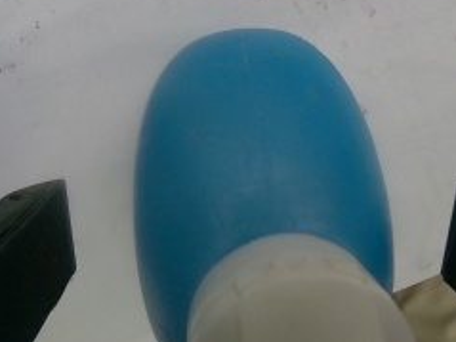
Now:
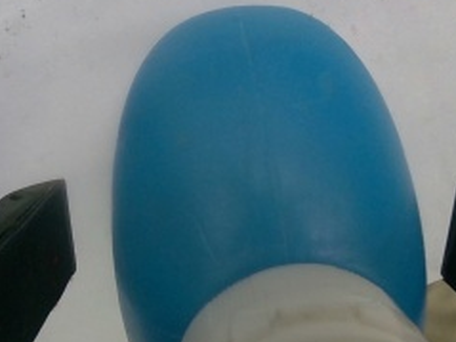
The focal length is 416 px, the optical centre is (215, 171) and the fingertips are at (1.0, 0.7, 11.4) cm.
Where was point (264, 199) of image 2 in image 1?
[261, 183]
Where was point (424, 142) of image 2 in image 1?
[410, 148]
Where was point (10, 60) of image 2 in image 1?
[24, 67]
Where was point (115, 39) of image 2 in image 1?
[123, 50]
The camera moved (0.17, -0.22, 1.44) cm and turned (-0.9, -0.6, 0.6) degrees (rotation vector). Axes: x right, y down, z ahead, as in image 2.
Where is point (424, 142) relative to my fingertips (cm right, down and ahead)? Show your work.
In image 1: (410, 148)
Lens distortion: small
With the camera's turn undone = (410, 148) rotated by (0.9, 0.6, -0.6) degrees = (415, 139)
Shift in x = 415 - 424 = -9 px, too small to triangulate
Depth by eye: about 23.5 cm
Right of the camera = (x - centre x) * depth / focal length = (424 - 215) * 23.5 / 416 = 11.8 cm
Down from the camera = (y - centre y) * depth / focal length = (142 - 171) * 23.5 / 416 = -1.6 cm
Offset = (right, down, depth) - fingertips = (11.8, -1.6, 23.5) - (1.0, 0.7, 11.4) = (10.8, -2.3, 12.1) cm
Would the fingertips close on that exact spot? no
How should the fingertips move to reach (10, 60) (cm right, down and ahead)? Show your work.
In image 1: (24, 67)
Lens distortion: small
With the camera's turn undone = (24, 67) rotated by (0.9, 0.6, -0.6) degrees = (27, 63)
Shift in x = 27 - 10 = 17 px
Pixels from centre = 27 - 215 = -188 px
Depth = (focal length * move right - pixels from centre * move ahead) / shift = (416 * 0.17 - (-188) * 1.44) / 17 = (70.72 - (-270.72)) / 17 = 341.44 / 17 = 20.1 cm
Right of the camera = (x - centre x) * depth / focal length = (10 - 215) * 20.1 / 416 = -9.9 cm
Down from the camera = (y - centre y) * depth / focal length = (60 - 171) * 20.1 / 416 = -5.4 cm
Offset = (right, down, depth) - fingertips = (-9.9, -5.4, 20.1) - (1.0, 0.7, 11.4) = (-10.9, -6.1, 8.7) cm
Would the fingertips close on that exact spot? no
